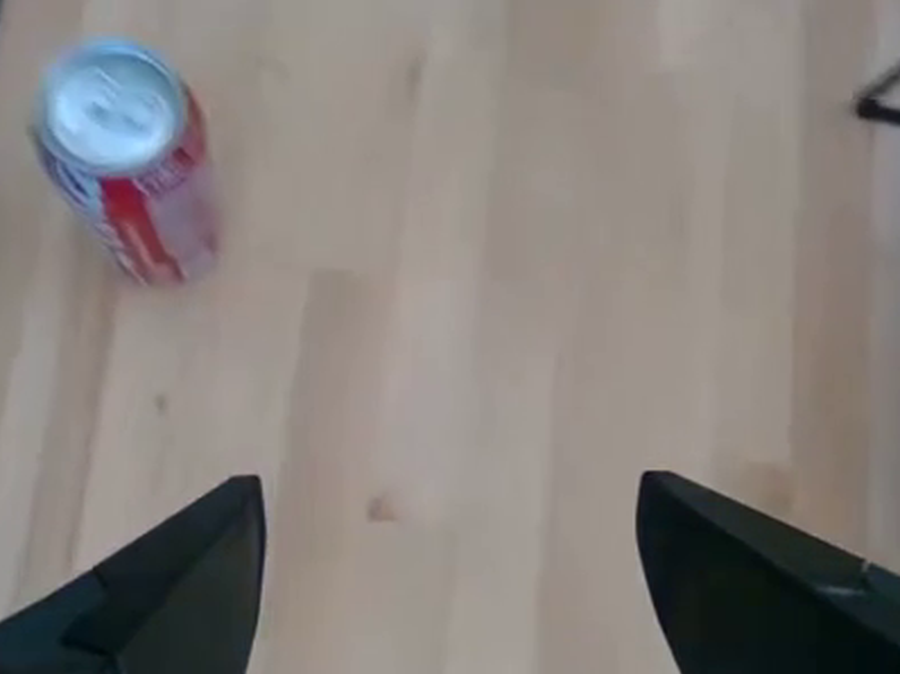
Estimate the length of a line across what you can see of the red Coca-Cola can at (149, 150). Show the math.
Actual span: about 6.3 cm
Opposite edges: (76, 208), (201, 110)
Span in the image = sqrt((201 - 76)^2 + (208 - 110)^2) = 159 px
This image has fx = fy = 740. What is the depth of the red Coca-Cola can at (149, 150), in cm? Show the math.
Depth = focal length * actual span / span in the image = 740 * 6.3 / 159 = 29.3 cm
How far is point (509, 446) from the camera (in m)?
0.395
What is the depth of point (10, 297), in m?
0.376
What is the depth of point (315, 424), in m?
0.383
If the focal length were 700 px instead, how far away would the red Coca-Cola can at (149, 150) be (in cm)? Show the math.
Depth = focal length * actual span / span in the image = 700 * 6.3 / 159 = 27.7 cm
